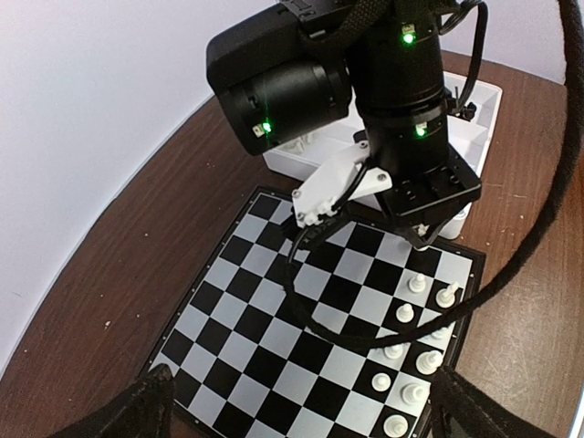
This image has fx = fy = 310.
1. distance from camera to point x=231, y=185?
0.420 m
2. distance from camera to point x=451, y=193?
0.177 m
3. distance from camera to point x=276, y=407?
0.240 m
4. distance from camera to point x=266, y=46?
0.120 m
